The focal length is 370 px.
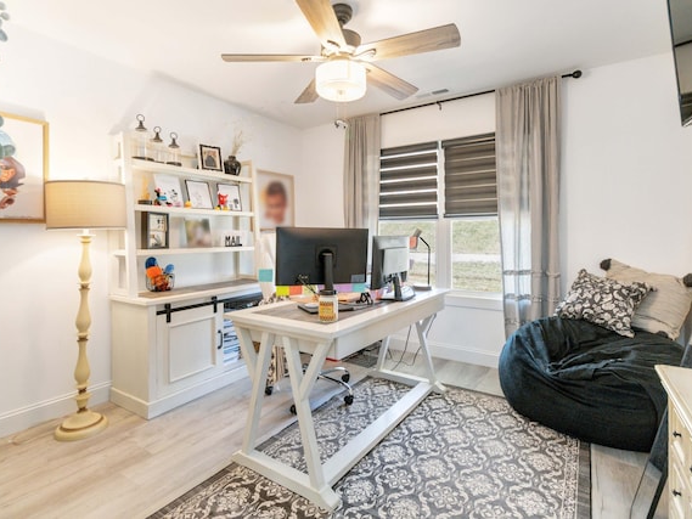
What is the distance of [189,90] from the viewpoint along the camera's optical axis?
3.23m

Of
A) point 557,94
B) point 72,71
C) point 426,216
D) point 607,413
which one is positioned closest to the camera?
point 607,413

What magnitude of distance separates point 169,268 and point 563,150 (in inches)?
135

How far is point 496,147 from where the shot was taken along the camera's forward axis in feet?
11.0

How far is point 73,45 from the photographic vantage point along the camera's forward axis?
8.24ft

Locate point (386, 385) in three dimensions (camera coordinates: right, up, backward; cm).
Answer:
(33, -104, -303)

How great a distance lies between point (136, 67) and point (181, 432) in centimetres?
272

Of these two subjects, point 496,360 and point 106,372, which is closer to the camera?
point 106,372

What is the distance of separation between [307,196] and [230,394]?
8.40 ft

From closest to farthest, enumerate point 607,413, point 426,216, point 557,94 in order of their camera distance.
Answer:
point 607,413, point 557,94, point 426,216

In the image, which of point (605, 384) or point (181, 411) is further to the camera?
point (181, 411)

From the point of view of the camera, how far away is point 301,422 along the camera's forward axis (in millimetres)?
1784

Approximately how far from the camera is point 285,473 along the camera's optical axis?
1862 mm

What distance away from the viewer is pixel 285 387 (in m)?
3.05

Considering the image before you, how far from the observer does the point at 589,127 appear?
306 cm

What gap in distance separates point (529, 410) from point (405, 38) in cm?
232

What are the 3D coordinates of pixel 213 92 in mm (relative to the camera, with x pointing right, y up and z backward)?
(-1206, 1514, -3327)

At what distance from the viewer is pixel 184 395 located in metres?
2.73

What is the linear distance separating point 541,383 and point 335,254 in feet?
5.01

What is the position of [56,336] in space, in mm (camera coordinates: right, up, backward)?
(-1993, -526, -2500)

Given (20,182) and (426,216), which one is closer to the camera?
(20,182)

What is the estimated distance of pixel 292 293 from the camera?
2.11 metres

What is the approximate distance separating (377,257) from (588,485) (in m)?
1.58
